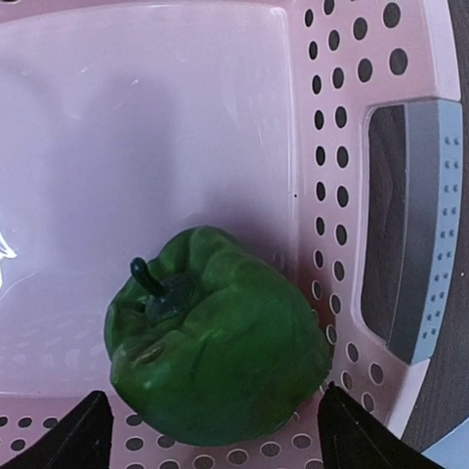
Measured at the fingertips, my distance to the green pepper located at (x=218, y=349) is 0.022 metres.
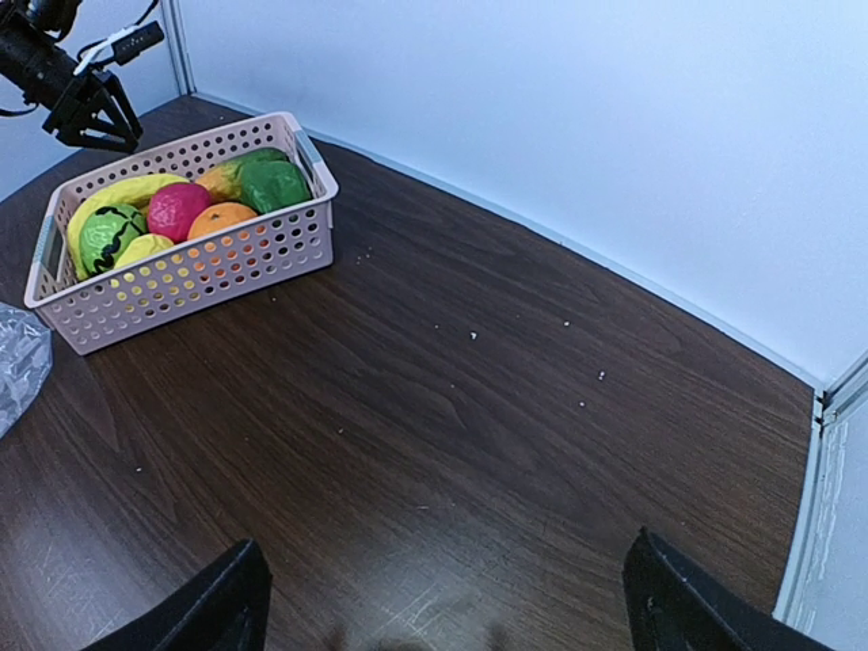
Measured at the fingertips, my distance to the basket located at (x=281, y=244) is 0.340 metres.
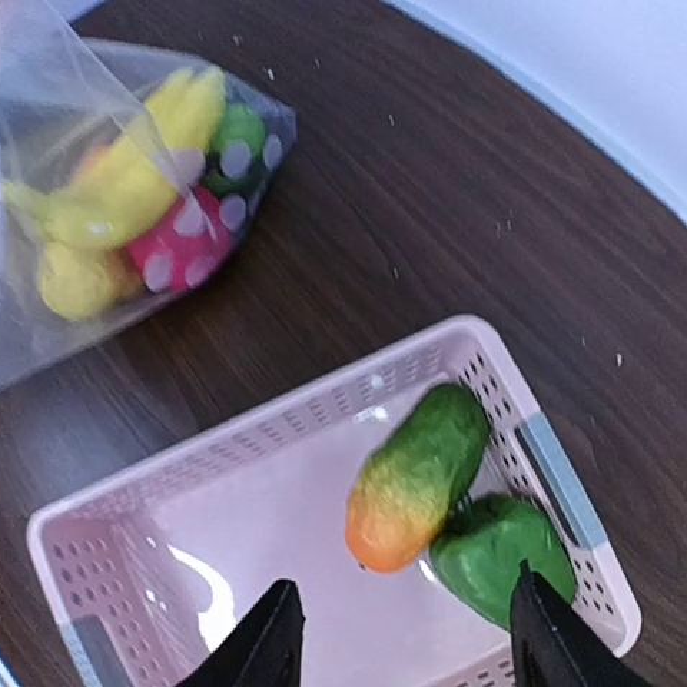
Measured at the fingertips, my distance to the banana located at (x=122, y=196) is 0.256 metres.
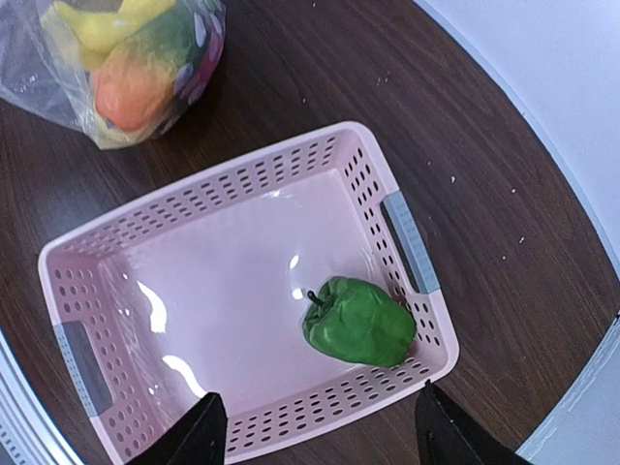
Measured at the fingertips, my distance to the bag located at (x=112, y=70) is 0.235 metres.
